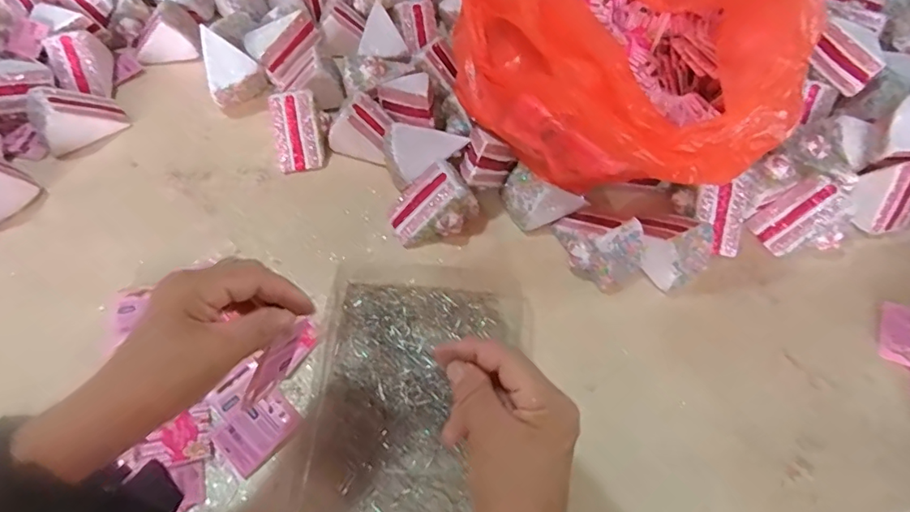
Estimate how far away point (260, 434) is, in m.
0.424
